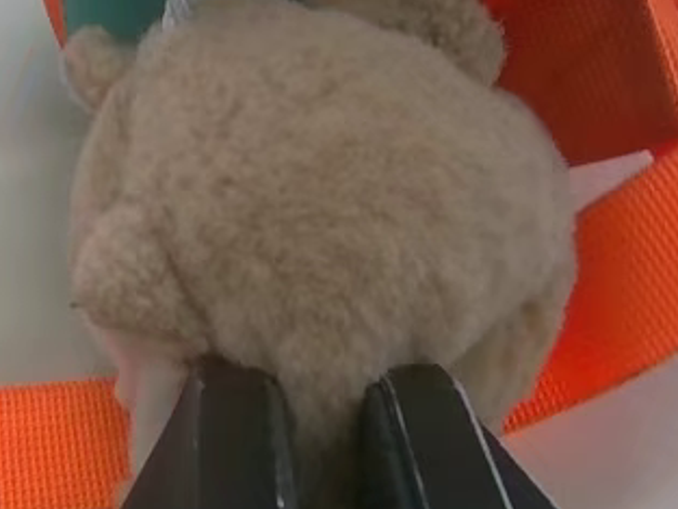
Question: Would you say the tan plush bear seen at column 315, row 185 lies more than 4 cm from where the camera is?
Answer: Yes

Question: Tell me how far it is between point column 609, row 380 and point column 414, row 248.
Answer: 6.8 cm

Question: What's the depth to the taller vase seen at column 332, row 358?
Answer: No taller vase in view

